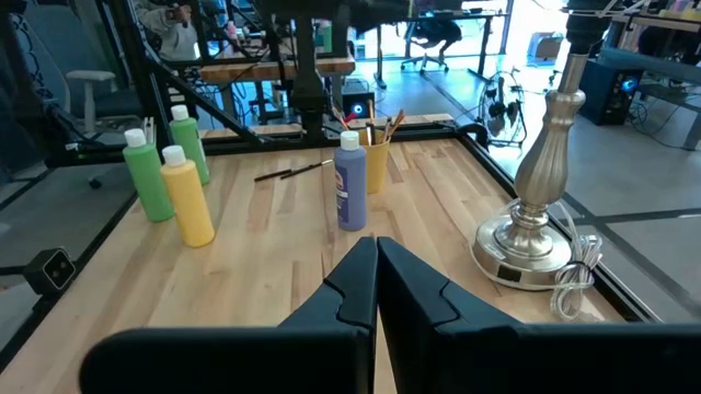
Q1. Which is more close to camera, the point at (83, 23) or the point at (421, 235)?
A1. It's the point at (421, 235).

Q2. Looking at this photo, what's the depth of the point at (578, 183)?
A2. Looks like 2.29 metres.

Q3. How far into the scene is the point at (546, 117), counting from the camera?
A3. 0.41 metres, roughly.

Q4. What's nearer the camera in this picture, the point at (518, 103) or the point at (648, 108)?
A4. Closer: the point at (518, 103)

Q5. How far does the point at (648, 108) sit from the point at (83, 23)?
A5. About 4.74 metres, straight-line.

